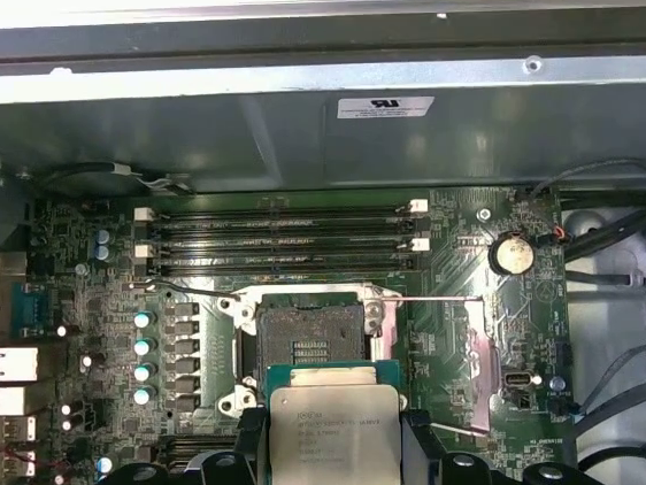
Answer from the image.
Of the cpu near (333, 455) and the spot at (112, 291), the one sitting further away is the spot at (112, 291).
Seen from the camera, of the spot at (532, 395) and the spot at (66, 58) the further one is the spot at (532, 395).
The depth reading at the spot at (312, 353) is 24.7 centimetres.
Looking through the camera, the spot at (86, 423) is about 23.7 centimetres away.
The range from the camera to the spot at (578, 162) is 22.4 centimetres.
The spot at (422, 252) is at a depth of 24.4 centimetres.
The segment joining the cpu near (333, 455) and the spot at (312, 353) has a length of 9.8 centimetres.
